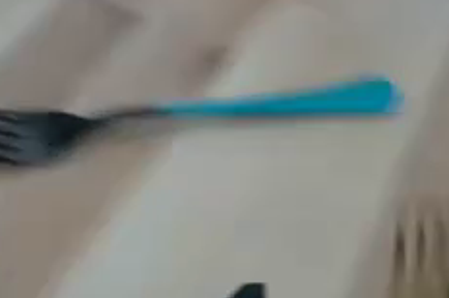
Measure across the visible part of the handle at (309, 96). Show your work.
Real size ≈ 9.5 cm
Endpoints: (200, 99), (399, 94)
Apparent size = √((399 - 200)² + (99 - 94)²) = 199 px
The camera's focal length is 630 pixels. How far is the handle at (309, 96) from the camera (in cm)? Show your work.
Depth = focal length · real size / apparent size = 630 · 9.5 / 199 = 30.1 cm
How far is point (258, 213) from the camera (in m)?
0.244
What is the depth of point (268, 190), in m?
0.251
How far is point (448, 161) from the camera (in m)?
0.287
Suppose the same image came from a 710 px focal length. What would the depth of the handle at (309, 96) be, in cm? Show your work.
Depth = focal length · real size / apparent size = 710 · 9.5 / 199 = 33.9 cm
